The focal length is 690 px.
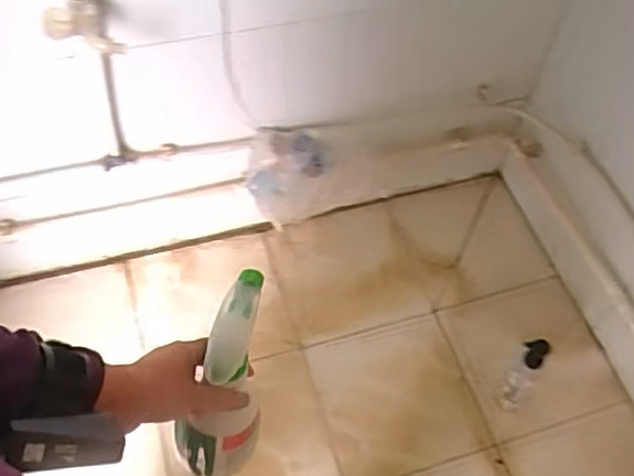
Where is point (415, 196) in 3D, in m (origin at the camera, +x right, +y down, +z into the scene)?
(0.237, -0.100, 1.674)

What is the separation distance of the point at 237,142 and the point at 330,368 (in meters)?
0.495

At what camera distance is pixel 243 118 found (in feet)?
4.257

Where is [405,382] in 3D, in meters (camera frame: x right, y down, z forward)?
(0.180, 0.296, 1.414)

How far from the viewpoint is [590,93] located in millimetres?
1382

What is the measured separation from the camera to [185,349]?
21.86 inches

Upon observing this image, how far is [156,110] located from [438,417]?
2.594ft

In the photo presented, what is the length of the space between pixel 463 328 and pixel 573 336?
0.229 meters

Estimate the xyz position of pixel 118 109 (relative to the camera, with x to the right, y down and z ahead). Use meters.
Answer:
(-0.335, -0.217, 1.181)

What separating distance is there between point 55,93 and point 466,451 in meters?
0.981

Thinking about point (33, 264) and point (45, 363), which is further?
point (33, 264)

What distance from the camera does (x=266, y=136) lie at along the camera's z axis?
1.344 metres

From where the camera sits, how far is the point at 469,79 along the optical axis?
4.719 ft

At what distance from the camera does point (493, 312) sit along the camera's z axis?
59.43 inches

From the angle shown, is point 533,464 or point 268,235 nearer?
point 533,464

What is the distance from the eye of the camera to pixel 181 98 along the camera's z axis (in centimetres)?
121.9

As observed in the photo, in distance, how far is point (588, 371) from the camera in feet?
4.662

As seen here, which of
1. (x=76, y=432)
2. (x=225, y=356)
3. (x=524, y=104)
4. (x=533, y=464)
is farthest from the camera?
(x=524, y=104)

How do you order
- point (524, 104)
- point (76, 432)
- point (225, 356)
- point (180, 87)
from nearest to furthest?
point (76, 432)
point (225, 356)
point (180, 87)
point (524, 104)

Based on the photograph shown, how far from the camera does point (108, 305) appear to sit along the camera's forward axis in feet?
5.009

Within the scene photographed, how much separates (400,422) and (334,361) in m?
0.183

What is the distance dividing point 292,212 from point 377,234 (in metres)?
0.213
